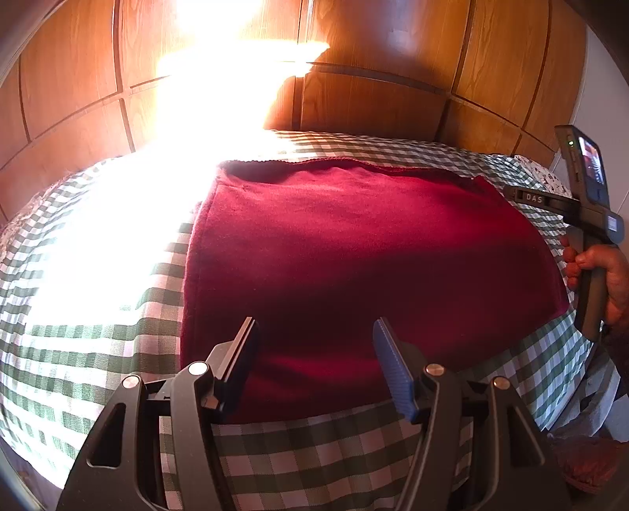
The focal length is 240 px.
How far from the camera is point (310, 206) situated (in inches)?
9.35

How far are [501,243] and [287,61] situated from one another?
52.5 centimetres

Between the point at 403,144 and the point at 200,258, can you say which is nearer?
the point at 200,258

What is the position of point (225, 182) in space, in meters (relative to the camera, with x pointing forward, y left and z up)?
(0.276, 0.107, 0.097)

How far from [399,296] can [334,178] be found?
174 millimetres

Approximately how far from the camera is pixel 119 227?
0.254 metres

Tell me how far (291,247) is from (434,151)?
1.655ft

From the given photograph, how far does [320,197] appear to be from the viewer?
9.83 inches

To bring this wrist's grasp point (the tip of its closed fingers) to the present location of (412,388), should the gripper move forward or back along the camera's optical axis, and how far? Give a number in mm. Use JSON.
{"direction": "back", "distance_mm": 63}

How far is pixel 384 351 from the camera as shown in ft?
0.315

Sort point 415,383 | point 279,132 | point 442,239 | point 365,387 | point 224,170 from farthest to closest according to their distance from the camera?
point 279,132 → point 224,170 → point 442,239 → point 365,387 → point 415,383

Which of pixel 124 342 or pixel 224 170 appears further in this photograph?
pixel 224 170

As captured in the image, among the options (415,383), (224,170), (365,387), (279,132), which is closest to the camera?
(415,383)

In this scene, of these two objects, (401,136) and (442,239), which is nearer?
(442,239)

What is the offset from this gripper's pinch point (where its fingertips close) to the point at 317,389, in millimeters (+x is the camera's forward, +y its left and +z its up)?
(7, -4, -46)

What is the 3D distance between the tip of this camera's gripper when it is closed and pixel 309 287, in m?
0.045

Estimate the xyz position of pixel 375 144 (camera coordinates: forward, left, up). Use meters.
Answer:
(0.471, -0.138, 0.251)

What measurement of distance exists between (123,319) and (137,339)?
0.040 meters

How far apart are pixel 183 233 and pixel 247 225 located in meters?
0.100

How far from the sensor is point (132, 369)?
0.144m

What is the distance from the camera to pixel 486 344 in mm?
161

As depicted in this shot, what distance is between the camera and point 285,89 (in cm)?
45.0

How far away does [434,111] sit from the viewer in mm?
503

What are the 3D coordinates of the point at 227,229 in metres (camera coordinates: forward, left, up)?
(0.207, 0.076, 0.028)

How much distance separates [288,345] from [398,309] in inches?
3.32

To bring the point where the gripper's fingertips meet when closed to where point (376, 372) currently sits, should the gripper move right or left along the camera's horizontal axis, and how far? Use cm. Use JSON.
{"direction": "right", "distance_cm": 4.3}

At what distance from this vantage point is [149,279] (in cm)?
20.1
